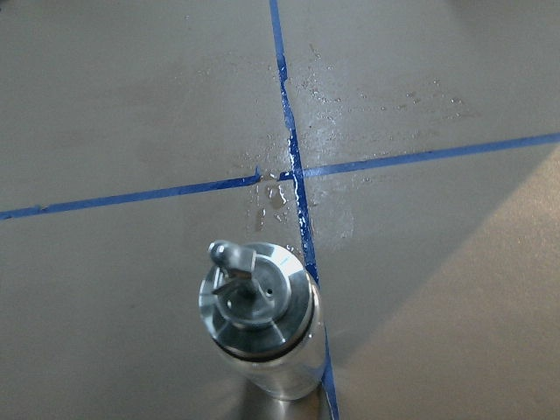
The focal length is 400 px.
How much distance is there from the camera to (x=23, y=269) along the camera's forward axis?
38.1 cm

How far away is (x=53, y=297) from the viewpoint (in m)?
0.365

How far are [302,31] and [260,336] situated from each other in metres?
0.436

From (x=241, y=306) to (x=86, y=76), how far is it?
0.448 m

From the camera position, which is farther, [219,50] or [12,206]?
[219,50]

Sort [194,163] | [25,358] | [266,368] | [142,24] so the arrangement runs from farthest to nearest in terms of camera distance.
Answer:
[142,24], [194,163], [25,358], [266,368]

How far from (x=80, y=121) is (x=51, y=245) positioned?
0.156 meters

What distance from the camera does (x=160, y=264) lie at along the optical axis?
1.222ft

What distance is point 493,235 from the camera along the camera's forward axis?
0.361 meters

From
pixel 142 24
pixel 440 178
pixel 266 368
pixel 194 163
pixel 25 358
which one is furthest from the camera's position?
pixel 142 24

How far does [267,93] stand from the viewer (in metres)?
0.463

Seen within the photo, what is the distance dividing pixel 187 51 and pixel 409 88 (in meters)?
0.274

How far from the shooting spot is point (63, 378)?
1.084ft

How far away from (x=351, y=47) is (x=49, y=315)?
430mm

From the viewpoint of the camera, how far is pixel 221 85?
475 millimetres

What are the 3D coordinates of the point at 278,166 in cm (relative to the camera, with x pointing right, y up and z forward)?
(-0.2, 4.3, 41.4)

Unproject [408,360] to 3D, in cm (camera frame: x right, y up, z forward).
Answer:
(10.0, -11.9, 31.7)

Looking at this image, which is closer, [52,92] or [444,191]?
[444,191]

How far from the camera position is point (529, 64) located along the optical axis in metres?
0.453

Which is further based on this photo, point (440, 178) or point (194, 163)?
point (194, 163)

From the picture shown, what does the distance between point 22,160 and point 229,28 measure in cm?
29.4

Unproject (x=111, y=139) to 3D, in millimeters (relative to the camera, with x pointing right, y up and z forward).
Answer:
(-188, 77, 449)

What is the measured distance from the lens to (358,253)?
36.3 centimetres
